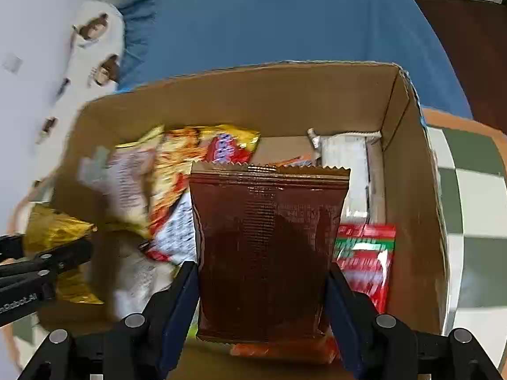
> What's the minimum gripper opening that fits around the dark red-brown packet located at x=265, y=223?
Around 5.5 cm, I'd say.
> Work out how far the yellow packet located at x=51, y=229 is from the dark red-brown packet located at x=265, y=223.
About 17.6 cm apart.
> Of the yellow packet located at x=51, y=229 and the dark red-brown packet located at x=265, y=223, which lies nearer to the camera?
The dark red-brown packet is in front.
